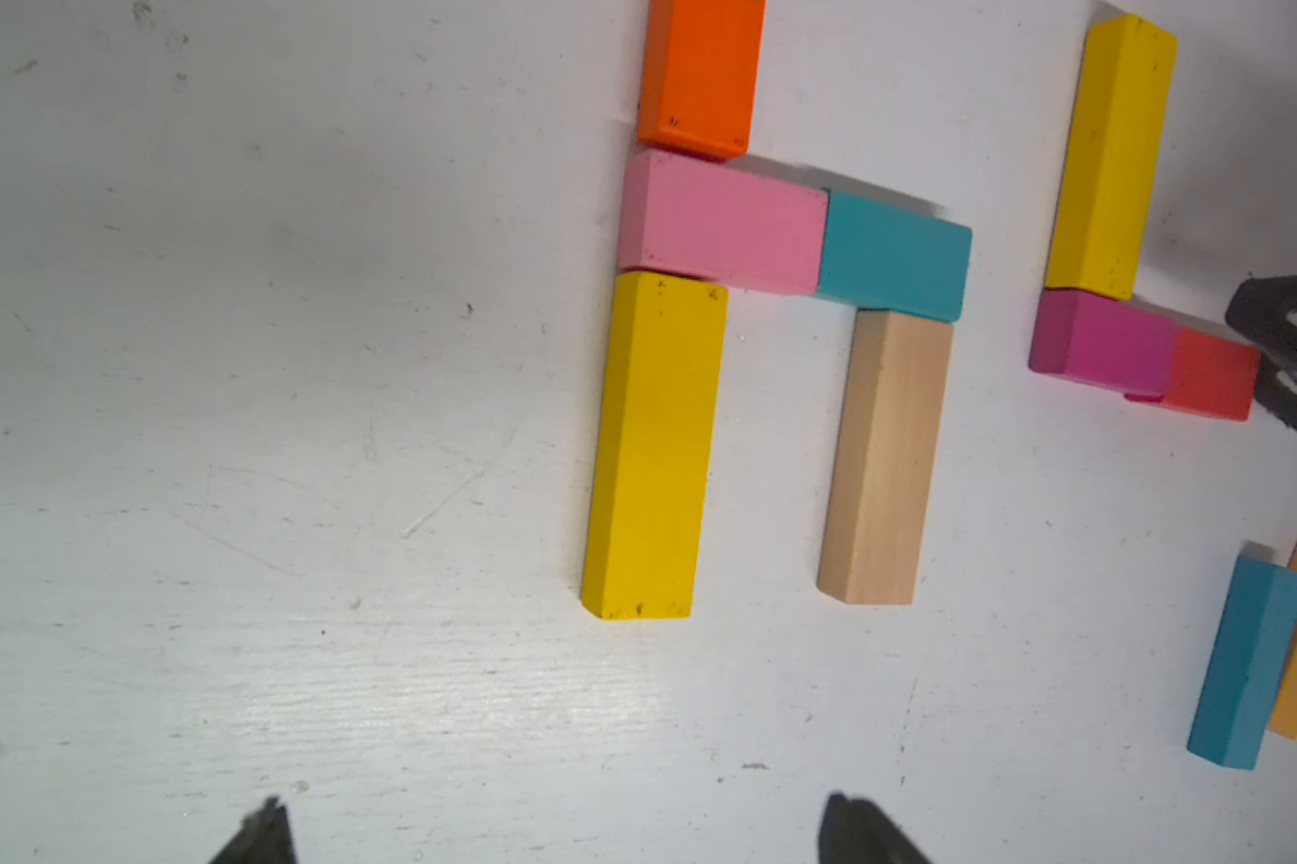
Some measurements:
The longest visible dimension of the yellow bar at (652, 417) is 8.8 cm.
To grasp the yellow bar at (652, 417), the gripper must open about 3.2 cm.
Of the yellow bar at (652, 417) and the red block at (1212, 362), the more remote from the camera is the red block.
